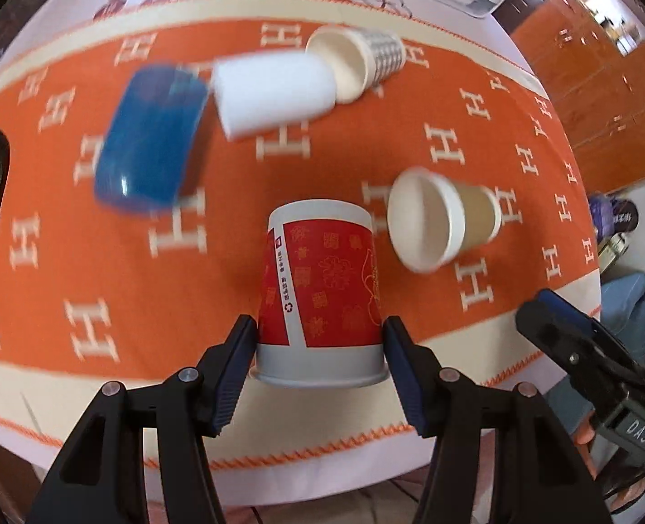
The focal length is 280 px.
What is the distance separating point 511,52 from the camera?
1.286 ft

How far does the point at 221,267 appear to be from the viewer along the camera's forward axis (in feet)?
0.65

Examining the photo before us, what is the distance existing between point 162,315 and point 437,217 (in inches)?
8.52

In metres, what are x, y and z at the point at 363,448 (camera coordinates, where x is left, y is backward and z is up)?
(-0.036, -0.205, -0.166)

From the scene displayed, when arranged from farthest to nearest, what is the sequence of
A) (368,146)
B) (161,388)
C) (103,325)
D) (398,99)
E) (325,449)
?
1. (398,99)
2. (368,146)
3. (325,449)
4. (103,325)
5. (161,388)

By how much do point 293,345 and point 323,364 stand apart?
0.044 feet

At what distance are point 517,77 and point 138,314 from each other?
2.320 ft

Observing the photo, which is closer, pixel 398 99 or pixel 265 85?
pixel 265 85

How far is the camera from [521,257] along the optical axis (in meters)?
0.28

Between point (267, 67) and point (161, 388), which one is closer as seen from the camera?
point (161, 388)

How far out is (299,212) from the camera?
0.12 m

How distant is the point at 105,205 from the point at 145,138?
0.08 meters

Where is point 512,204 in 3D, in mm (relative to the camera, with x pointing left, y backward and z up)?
(-238, -286, 68)

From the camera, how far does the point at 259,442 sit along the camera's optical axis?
0.608 ft

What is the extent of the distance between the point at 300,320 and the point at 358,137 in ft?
0.65

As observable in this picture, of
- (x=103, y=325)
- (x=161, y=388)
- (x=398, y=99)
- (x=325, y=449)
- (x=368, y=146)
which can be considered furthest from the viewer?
(x=398, y=99)

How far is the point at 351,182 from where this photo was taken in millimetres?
233

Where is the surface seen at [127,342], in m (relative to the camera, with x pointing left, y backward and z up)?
(0.150, -0.171, -0.065)

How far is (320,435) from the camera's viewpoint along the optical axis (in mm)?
198

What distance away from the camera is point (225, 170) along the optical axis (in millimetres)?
208

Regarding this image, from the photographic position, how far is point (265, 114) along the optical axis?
0.18 meters

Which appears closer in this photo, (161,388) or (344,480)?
(161,388)

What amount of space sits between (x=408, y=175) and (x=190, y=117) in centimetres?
17.2
